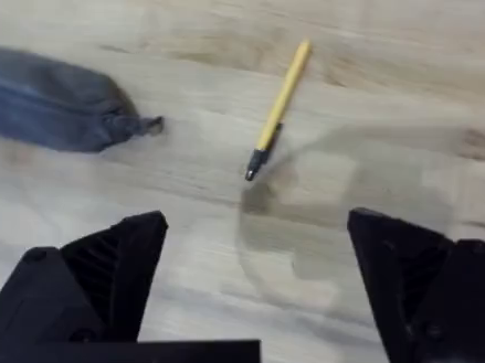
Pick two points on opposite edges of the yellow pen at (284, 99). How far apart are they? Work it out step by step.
Actual size ~ 14.3 cm
Edges: (250, 180), (309, 41)
Size in the image = sqrt((309 - 250)**2 + (180 - 41)**2) = 151 px
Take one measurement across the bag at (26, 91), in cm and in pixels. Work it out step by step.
Actual size ~ 8.3 cm
Edges: (14, 138), (36, 54)
Size in the image = sqrt((36 - 14)**2 + (138 - 54)**2) = 87 px
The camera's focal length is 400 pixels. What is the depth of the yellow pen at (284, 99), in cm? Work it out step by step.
Depth = focal length * actual size / size in the image = 400 * 14.3 / 151 = 37.9 cm
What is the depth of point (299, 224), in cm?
40.0
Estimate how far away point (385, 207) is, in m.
0.39
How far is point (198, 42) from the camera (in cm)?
39.8
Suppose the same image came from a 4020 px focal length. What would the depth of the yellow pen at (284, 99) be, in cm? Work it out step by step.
Depth = focal length * actual size / size in the image = 4020 * 14.3 / 151 = 380.7 cm
